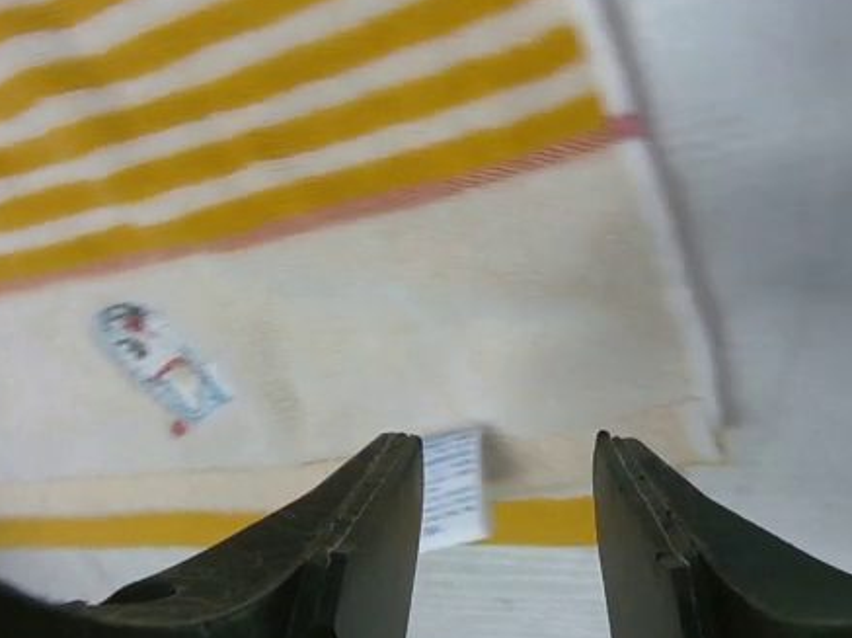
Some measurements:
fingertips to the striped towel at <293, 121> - 109 mm.
